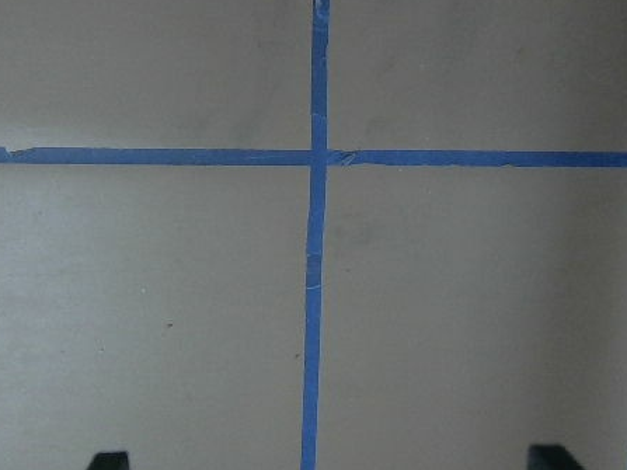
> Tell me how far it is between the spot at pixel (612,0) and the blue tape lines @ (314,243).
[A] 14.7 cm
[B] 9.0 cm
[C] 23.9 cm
[C] 23.9 cm
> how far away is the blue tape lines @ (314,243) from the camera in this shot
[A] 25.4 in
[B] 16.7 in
[B] 16.7 in
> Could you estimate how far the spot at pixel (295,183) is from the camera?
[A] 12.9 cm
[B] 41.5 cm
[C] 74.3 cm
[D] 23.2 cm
[B] 41.5 cm
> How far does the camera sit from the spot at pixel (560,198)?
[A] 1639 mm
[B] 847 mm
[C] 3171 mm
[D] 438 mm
[D] 438 mm
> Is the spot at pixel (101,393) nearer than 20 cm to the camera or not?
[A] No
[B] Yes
[A] No
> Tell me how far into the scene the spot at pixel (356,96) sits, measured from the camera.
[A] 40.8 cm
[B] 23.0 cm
[A] 40.8 cm
